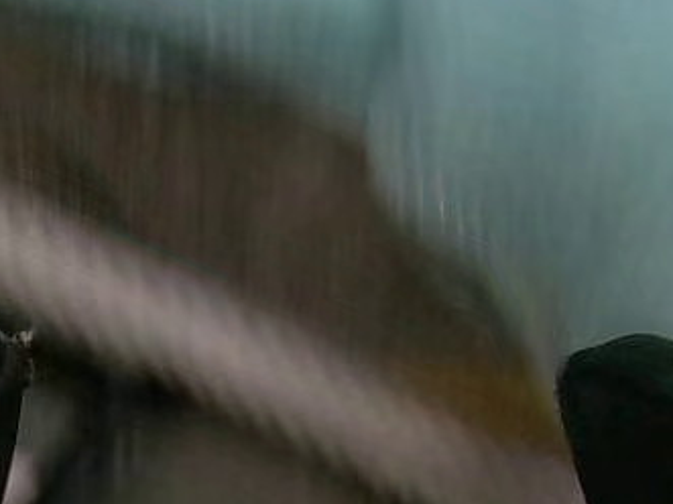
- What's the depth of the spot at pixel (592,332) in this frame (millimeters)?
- 99 mm
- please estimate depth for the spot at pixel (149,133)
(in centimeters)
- 11.4 cm
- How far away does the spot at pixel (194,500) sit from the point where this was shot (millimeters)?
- 162 mm
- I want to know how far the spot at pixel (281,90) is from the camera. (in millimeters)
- 95 mm
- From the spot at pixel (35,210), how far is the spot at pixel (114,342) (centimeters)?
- 3.8 cm
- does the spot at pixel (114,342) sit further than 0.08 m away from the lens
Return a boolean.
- True
